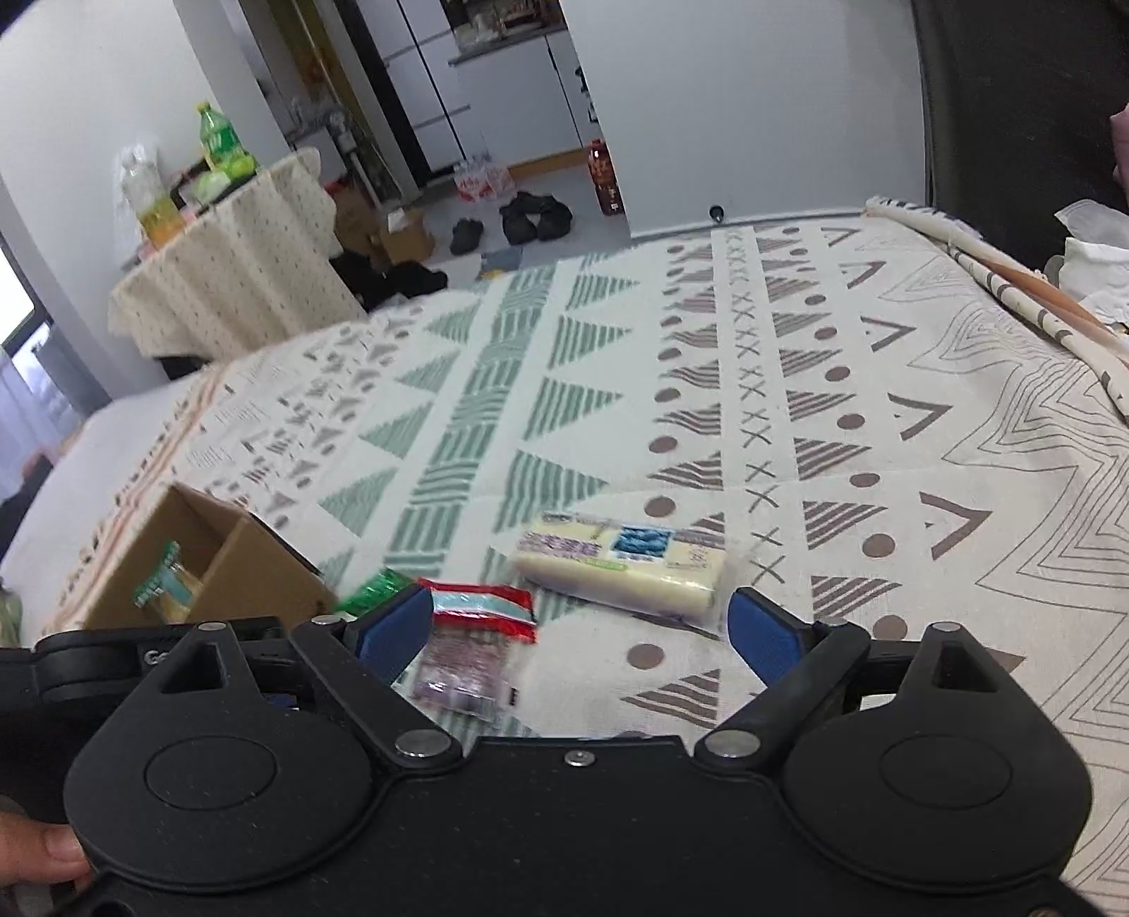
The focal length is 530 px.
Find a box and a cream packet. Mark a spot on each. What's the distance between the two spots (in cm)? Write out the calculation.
Box: pixel (262, 572), depth ≈ 25.4 cm
Cream packet: pixel (622, 565), depth ≈ 24.8 cm
Offset across the image ≈ 20.0 cm
Depth offset = 25.4 - 24.8 = 0.6 cm
Total distance = √(offset across the image² + depth offset²) = √(20.0² + 0.6²) = 20.0 cm
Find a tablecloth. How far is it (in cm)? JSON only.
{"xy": [918, 396], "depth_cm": 27.9}
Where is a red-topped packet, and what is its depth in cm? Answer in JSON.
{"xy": [480, 614], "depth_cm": 25.7}
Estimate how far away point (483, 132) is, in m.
2.26
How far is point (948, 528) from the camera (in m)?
0.22
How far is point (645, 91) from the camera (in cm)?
108.7
